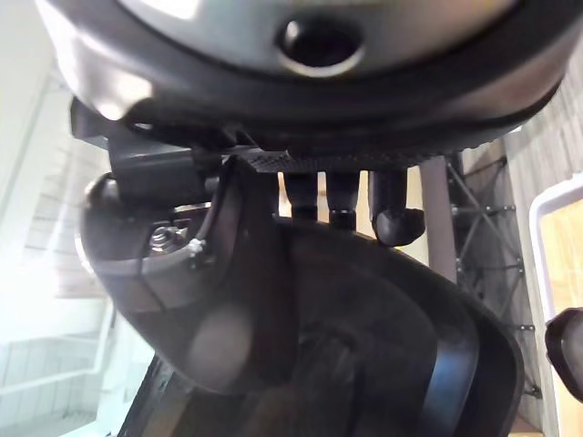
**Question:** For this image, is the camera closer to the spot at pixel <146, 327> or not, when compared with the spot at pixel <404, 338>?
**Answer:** yes

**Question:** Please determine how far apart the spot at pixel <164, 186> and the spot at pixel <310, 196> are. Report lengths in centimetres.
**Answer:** 5.9 centimeters

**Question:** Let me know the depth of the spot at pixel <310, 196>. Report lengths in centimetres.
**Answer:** 11.3 centimeters

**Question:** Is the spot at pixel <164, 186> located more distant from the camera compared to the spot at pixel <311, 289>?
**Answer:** no

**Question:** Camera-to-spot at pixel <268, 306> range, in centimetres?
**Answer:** 8.1 centimeters

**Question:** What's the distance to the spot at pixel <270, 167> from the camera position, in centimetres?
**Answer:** 8.3 centimeters

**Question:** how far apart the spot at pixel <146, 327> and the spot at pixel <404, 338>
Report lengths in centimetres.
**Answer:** 10.9 centimeters

